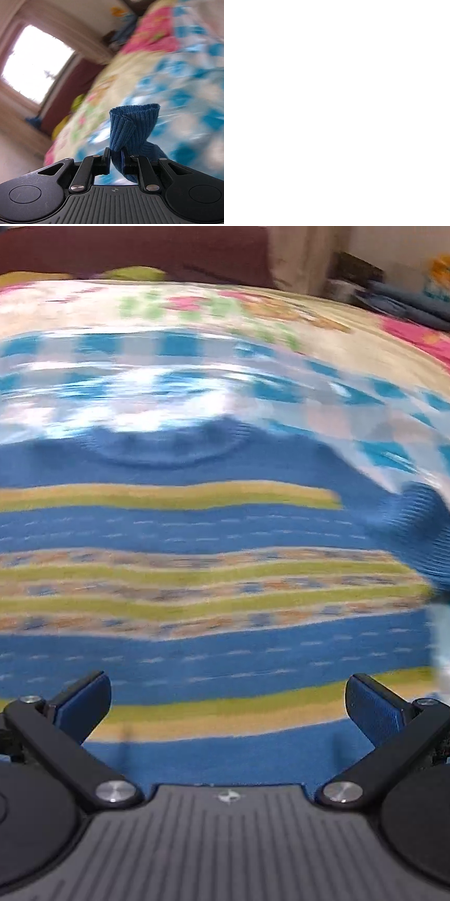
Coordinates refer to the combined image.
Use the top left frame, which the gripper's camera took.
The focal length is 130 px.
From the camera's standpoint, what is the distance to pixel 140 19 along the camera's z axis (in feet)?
3.389

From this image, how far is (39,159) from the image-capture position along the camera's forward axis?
87.22 inches

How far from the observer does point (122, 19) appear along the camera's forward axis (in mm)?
1416

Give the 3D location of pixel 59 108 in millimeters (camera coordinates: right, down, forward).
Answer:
(-921, -60, 2145)

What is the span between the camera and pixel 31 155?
214.9cm

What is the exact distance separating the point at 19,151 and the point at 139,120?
2.723 m

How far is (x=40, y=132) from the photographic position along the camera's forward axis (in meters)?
2.216

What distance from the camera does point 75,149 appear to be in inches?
28.71

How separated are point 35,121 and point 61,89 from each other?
2.836 ft

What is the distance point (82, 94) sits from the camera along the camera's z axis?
1.890 m

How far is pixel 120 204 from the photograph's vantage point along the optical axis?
0.044m

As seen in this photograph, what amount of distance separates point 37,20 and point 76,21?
656 millimetres

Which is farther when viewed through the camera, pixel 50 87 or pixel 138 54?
pixel 50 87

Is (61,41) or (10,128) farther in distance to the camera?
(10,128)

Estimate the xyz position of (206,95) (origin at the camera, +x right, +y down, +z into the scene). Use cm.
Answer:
(22.4, -4.3, 24.3)

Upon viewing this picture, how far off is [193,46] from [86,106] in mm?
831

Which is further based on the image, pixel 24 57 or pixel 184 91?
pixel 24 57
